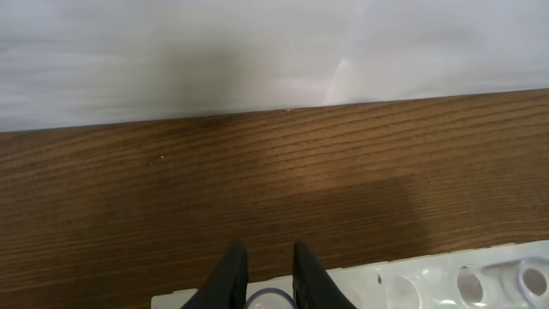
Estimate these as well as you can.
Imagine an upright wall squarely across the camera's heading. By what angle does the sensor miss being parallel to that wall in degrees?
~64 deg.

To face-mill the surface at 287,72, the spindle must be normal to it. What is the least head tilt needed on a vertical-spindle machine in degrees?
~89 deg.

